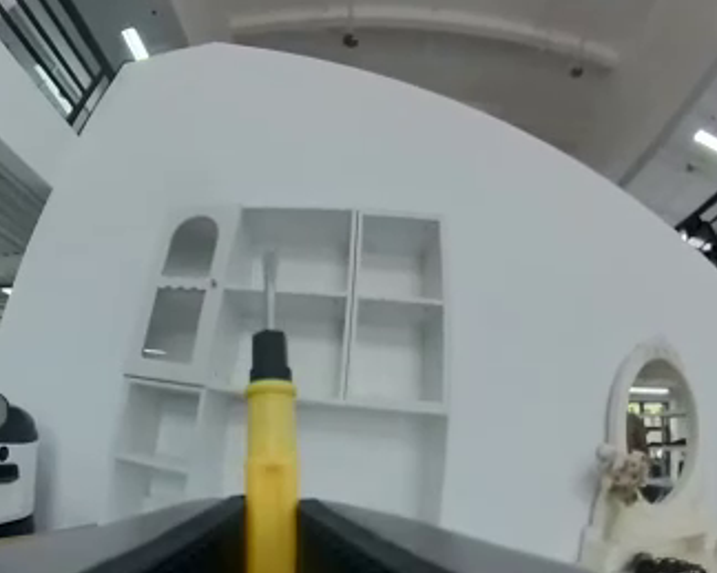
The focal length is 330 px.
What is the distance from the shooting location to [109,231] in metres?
1.344

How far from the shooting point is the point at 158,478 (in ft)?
3.033

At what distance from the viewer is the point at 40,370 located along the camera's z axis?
1030 mm

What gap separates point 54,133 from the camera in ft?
4.886

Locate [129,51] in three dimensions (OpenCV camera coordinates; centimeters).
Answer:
(-286.7, -336.1, 343.0)

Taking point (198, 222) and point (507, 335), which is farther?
point (507, 335)

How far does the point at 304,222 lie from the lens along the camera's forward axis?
3.951ft

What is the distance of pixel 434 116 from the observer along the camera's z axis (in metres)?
1.756

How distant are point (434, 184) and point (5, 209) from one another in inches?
122.97

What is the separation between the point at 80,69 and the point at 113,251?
1.975 metres

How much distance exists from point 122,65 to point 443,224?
9.486 feet

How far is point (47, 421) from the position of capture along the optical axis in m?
0.940

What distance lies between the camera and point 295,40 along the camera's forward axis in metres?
4.307

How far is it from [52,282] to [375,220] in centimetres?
156.8

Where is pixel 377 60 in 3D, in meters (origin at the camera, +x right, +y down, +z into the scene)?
(0.391, -3.249, 4.517)

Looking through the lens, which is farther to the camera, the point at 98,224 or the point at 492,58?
the point at 492,58

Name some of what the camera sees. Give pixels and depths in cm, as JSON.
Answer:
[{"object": "yellow handle", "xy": [271, 518], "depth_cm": 9.0}]
